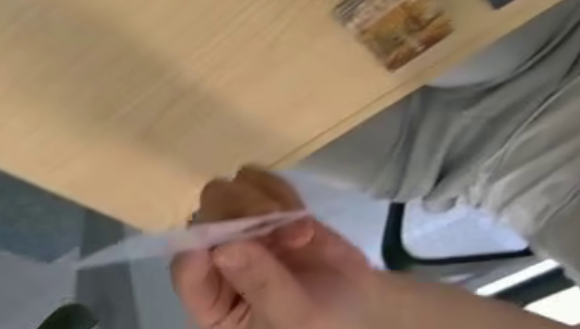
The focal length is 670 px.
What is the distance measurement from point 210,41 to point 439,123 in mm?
518

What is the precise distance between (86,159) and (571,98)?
0.56m

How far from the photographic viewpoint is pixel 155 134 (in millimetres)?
533

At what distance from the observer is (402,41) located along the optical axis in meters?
0.53

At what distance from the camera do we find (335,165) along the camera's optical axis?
1007 millimetres

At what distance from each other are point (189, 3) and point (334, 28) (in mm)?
114

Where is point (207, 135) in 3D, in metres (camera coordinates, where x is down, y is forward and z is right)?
(-0.023, 0.556, -0.070)

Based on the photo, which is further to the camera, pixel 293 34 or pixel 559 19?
pixel 559 19

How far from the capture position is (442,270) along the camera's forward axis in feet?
3.77

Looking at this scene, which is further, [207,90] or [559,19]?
[559,19]

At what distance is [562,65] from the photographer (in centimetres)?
83.9

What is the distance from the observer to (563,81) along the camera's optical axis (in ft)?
2.77

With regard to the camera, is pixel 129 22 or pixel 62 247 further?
pixel 62 247

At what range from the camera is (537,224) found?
85.8cm

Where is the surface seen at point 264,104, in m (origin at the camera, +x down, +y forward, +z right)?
(-0.047, 0.550, -0.023)

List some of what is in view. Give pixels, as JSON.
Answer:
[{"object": "ID card", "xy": [194, 236]}]

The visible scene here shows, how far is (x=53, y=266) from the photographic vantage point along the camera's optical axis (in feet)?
7.21

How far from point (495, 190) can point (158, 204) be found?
0.47 m
